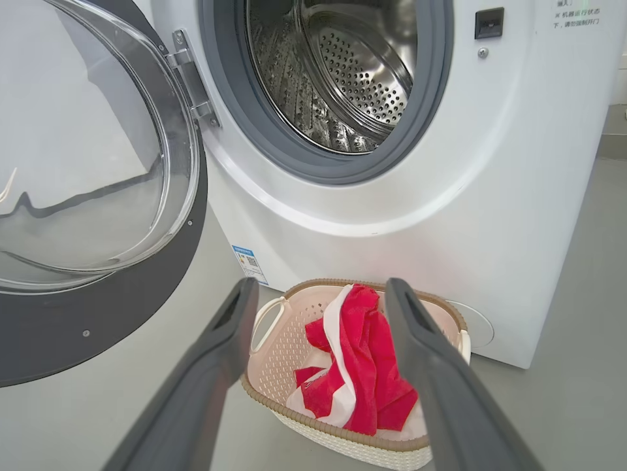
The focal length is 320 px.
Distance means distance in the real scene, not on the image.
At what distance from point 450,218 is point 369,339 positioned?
19.1 centimetres

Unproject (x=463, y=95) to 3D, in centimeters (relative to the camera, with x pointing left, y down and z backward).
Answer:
(-14.9, -13.9, -33.2)

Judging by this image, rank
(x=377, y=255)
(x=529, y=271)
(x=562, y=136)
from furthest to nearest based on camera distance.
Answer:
(x=377, y=255) → (x=529, y=271) → (x=562, y=136)

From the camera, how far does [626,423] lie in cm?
40.3

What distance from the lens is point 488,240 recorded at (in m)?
0.384

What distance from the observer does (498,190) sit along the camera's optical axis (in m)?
0.345

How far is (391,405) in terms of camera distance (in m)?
0.413

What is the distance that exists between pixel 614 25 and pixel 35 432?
1043 millimetres

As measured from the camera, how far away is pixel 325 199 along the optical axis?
1.701ft

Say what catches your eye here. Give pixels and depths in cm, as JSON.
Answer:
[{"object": "clothes", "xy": [364, 360], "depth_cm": 40.6}, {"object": "blue label", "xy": [247, 261], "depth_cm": 74.7}]

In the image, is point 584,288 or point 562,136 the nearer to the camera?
point 562,136

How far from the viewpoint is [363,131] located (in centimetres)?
79.3

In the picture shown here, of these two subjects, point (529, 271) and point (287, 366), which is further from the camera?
point (287, 366)

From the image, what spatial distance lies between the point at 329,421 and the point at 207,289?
569mm

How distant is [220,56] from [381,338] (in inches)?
18.21

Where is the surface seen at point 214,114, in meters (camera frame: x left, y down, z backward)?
(0.163, -0.197, -0.540)

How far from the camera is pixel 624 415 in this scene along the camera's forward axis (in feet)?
1.348

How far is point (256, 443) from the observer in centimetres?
49.8
